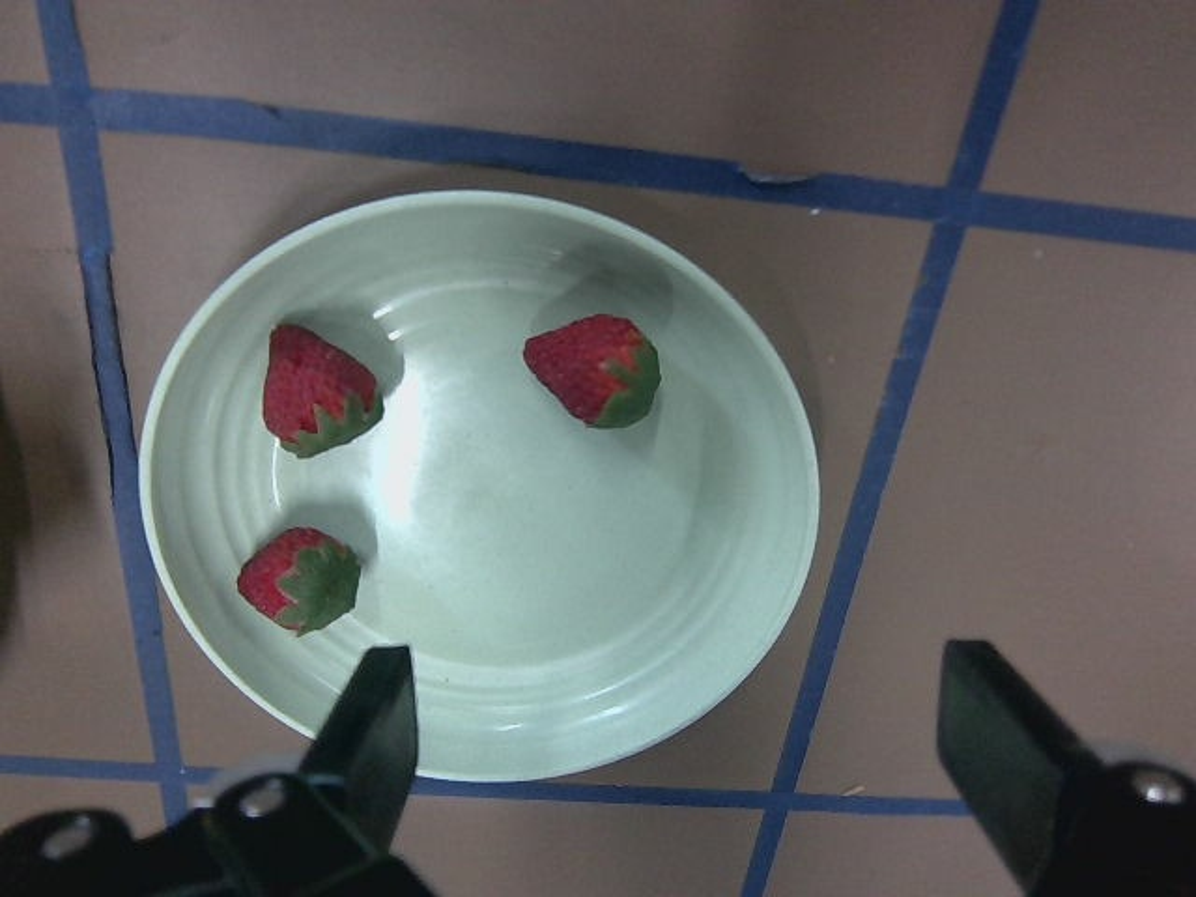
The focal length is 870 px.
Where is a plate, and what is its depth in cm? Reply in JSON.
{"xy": [542, 561], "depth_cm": 28.5}
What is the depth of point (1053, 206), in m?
0.248
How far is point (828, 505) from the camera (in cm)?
29.0
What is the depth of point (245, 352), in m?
0.238
